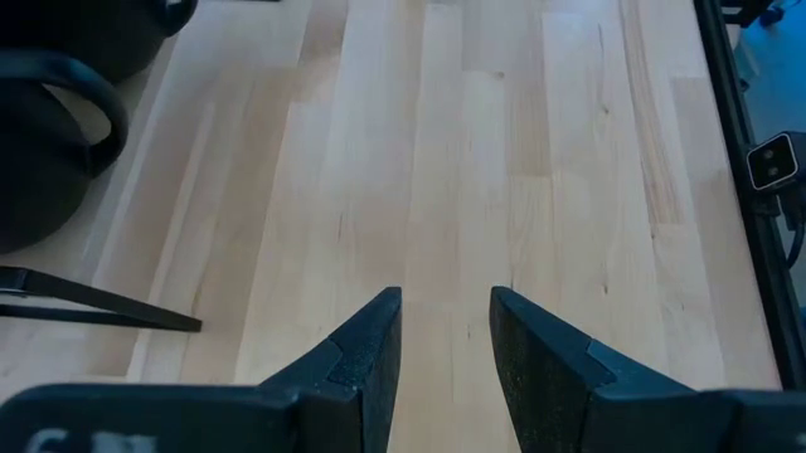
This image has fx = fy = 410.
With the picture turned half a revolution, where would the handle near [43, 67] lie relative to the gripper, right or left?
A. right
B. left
A. right
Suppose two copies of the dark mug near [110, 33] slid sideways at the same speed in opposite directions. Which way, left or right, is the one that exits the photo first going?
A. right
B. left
B. left
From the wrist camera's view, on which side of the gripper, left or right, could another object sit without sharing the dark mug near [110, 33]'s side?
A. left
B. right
B. right
